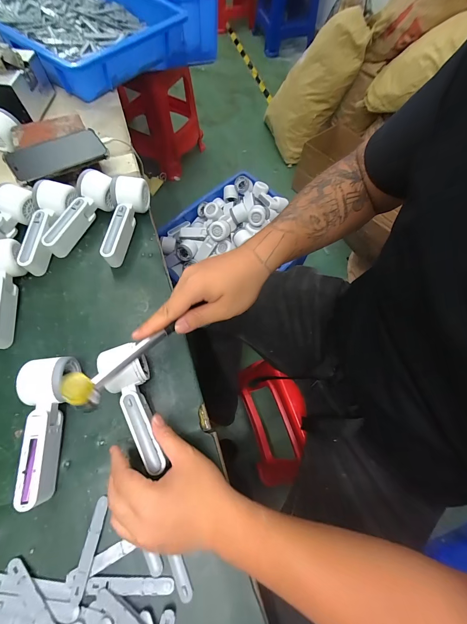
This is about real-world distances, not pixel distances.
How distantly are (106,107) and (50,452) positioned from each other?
0.711m

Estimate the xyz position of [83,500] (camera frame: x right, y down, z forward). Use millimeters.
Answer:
(-184, 232, 333)

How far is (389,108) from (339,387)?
1.643 metres

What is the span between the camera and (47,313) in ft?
1.386

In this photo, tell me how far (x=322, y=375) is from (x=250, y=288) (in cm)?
22.0

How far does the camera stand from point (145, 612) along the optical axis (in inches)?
11.51

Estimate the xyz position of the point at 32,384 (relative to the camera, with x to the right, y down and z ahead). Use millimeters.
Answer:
(-256, 92, 344)

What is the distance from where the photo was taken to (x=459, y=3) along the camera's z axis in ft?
3.655

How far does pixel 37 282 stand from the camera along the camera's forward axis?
0.442m

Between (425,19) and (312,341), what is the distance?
5.411 ft

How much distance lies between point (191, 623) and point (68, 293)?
0.452m

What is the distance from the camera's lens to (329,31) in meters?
1.217

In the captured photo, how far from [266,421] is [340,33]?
1741 millimetres

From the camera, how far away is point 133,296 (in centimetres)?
44.5

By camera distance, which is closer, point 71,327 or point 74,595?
point 74,595

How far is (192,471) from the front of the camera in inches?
11.02

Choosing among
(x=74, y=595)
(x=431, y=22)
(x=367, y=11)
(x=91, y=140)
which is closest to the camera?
(x=74, y=595)

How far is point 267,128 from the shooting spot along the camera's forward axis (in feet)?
5.905

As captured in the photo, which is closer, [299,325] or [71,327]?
[71,327]

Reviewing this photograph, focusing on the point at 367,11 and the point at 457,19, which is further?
the point at 367,11

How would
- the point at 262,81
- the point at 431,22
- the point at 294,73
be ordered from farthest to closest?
the point at 262,81
the point at 294,73
the point at 431,22

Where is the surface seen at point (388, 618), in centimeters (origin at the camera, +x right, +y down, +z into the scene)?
(12.2, 24.0, 21.0)

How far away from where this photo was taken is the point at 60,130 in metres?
0.520
